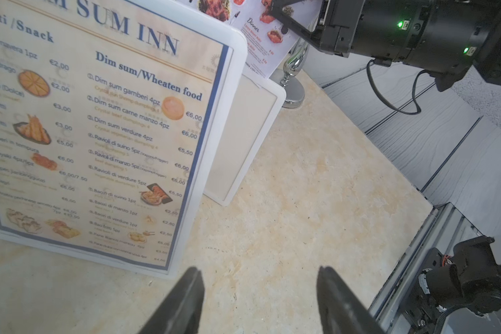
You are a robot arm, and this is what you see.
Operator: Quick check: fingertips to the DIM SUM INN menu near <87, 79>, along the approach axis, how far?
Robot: ~115 mm
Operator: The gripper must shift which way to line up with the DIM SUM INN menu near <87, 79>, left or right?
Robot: left
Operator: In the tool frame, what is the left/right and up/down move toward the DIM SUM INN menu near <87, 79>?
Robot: 130 mm to the left / 54 mm up
